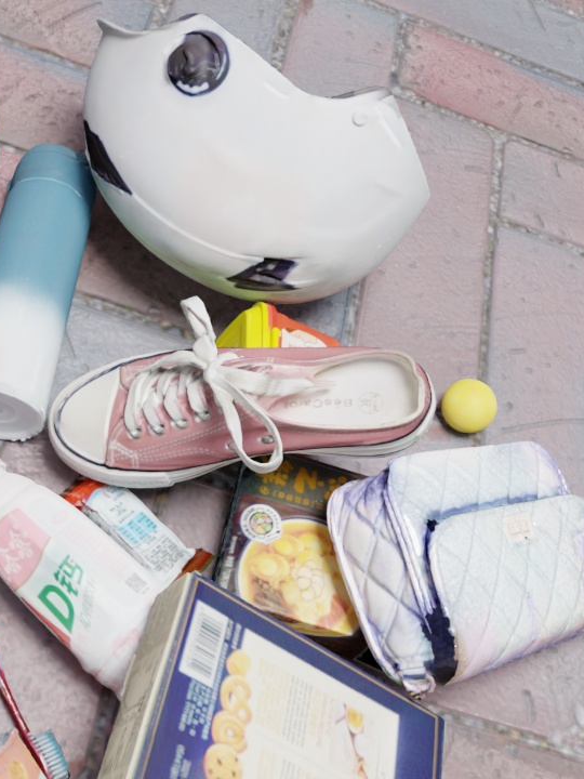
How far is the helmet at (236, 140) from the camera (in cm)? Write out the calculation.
Edge pixels: (86, 157), (420, 157)
Physical size ≈ 23.3 cm
Apparent size = 420 − 86 = 334 px
Focal length ≈ 990 px
Depth = focal length × physical size ÷ apparent size = 990 × 23.3 ÷ 334 = 69.1 cm
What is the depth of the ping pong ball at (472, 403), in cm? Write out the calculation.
Edge pixels: (439, 406), (498, 406)
Physical size ≈ 4.4 cm
Apparent size = 498 − 439 = 59 px
Depth = focal length × physical size ÷ apparent size = 990 × 4.4 ÷ 59 = 73.8 cm
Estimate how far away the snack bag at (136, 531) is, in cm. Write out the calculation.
Edge pixels: (78, 479), (199, 571)
Physical size ≈ 9.6 cm
Apparent size = √((199 − 78)² + (571 − 479)²) = 152 px
Depth = focal length × physical size ÷ apparent size = 990 × 9.6 ÷ 152 = 62.5 cm
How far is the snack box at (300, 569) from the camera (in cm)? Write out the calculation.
Edge pixels: (315, 460), (316, 642)
Physical size ≈ 11.9 cm
Apparent size = √((316 − 315)² + (642 − 460)²) = 182 px
Depth = focal length × physical size ÷ apparent size = 990 × 11.9 ÷ 182 = 64.7 cm
